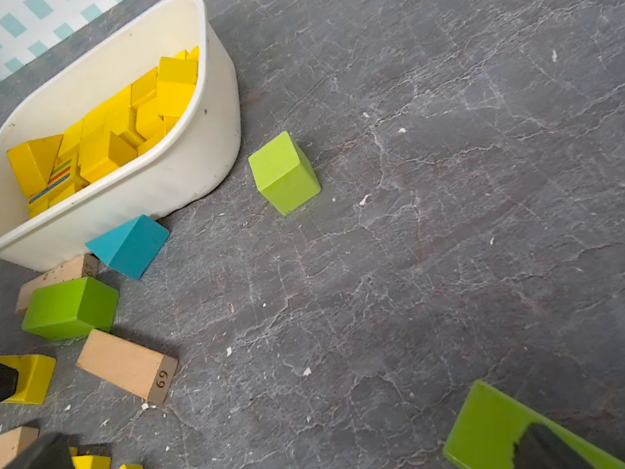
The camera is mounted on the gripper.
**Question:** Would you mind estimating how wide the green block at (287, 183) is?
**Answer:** Approximately 3.3 cm

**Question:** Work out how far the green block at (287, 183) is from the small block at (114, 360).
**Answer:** Approximately 15.1 cm

